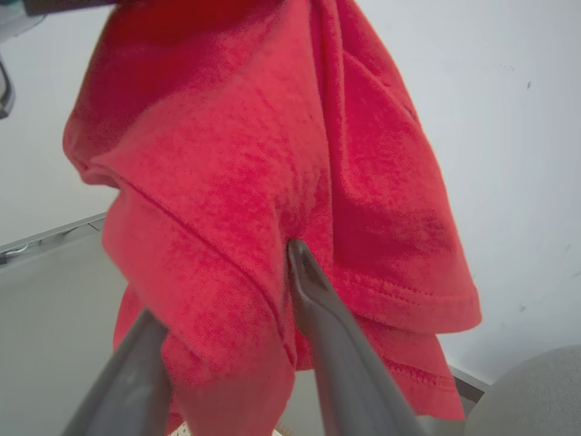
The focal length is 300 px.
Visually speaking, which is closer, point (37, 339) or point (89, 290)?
point (37, 339)

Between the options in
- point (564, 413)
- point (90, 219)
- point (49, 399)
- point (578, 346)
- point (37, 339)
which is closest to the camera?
point (564, 413)

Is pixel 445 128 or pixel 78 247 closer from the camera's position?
pixel 445 128

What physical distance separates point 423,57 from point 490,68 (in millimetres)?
98

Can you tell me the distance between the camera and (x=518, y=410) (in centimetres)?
38.3

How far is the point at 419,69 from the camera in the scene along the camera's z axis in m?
0.522

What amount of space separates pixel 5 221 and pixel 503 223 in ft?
3.662

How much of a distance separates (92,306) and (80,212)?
1.036ft

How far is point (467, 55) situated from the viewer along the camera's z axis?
0.486 meters

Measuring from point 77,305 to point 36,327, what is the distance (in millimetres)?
103

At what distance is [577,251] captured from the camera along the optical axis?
0.484 m

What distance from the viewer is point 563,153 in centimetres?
46.2

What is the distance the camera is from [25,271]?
2.449 feet

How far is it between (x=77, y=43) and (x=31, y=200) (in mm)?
421

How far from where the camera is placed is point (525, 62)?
45.5 cm

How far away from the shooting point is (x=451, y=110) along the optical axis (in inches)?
20.30

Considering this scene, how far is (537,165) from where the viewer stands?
481 mm

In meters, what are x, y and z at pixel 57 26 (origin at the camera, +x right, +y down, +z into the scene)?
(-0.536, -0.446, 0.632)

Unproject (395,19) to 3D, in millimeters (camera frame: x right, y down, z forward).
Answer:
(169, -322, 515)

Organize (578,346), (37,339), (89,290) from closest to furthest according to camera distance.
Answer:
(578,346) < (37,339) < (89,290)

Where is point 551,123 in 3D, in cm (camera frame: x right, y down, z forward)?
(37.5, -13.5, 45.9)

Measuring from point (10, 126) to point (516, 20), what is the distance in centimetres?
99.5

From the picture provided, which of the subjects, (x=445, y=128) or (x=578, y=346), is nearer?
(x=578, y=346)
